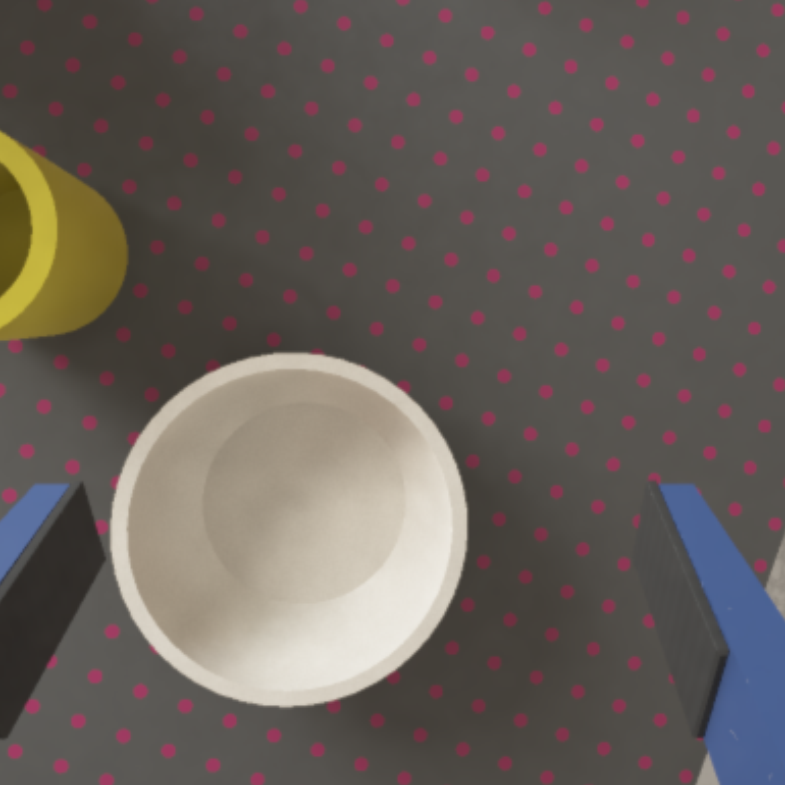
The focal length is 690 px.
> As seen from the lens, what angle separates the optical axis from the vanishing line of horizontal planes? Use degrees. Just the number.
85
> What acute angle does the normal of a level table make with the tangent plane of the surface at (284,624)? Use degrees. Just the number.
37
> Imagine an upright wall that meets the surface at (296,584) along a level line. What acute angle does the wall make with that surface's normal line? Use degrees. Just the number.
0
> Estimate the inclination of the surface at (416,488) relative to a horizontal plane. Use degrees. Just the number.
52
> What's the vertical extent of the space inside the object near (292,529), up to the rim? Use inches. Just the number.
1.0
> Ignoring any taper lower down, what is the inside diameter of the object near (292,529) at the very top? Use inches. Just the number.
3.0
